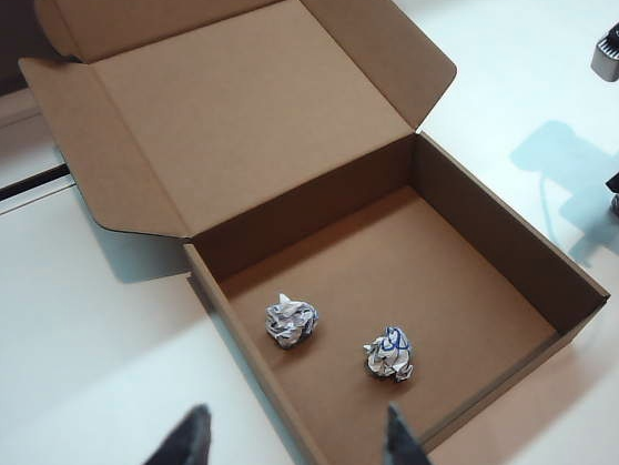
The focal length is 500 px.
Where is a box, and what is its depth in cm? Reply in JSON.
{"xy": [236, 117], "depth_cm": 38.8}
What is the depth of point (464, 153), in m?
0.474
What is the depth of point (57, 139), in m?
0.318
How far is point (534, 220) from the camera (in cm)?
43.0
